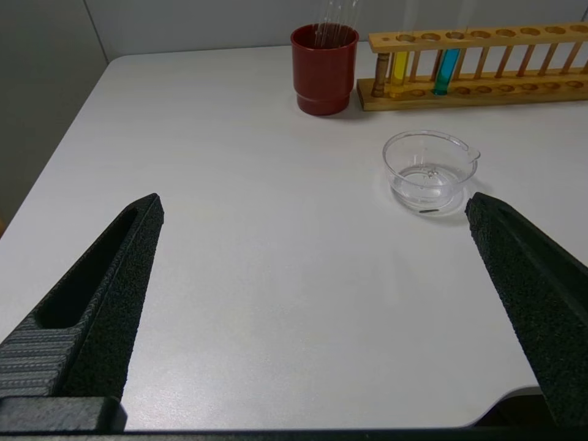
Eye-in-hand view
Is point (587, 30) or point (225, 54) the nearer one? Tell me briefly.
Point (587, 30), I think.

In this picture, how far from the camera is point (489, 176)? Measure in cm. Tell me briefly.
Close to 41.5 centimeters.

How far into the scene is point (358, 113), counting from the camera? Measure in cm. Tell me briefly.
50.3 centimeters or so.

